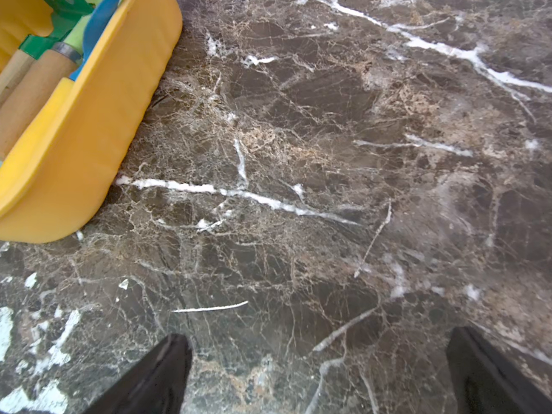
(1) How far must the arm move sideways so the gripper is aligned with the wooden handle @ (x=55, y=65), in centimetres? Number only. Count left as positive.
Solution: 19.9
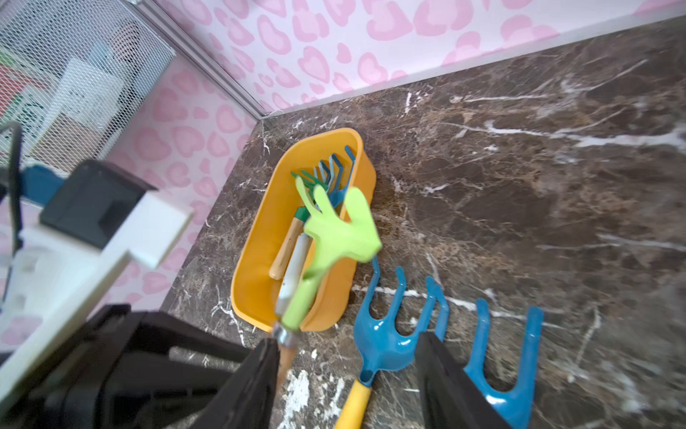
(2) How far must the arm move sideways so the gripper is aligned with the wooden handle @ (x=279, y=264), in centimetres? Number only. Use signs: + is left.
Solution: 9.5
